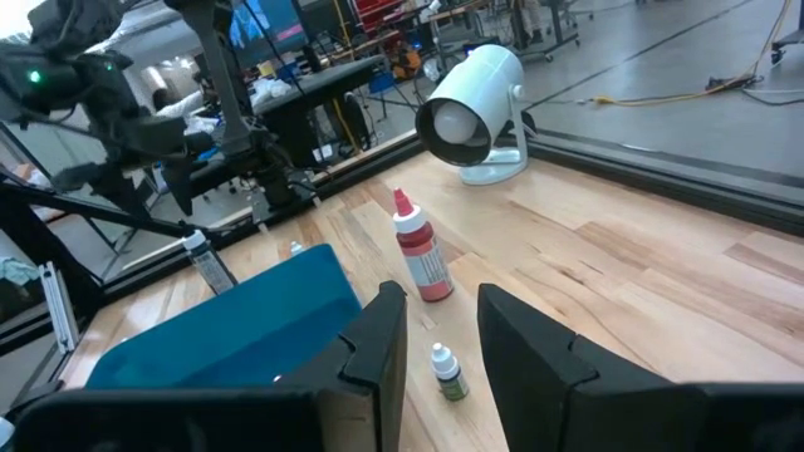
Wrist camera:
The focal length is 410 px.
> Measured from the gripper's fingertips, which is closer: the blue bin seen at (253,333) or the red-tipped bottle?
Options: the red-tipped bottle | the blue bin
the red-tipped bottle
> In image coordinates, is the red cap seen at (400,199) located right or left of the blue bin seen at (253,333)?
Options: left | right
right
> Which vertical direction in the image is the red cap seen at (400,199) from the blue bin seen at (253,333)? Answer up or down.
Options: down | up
up
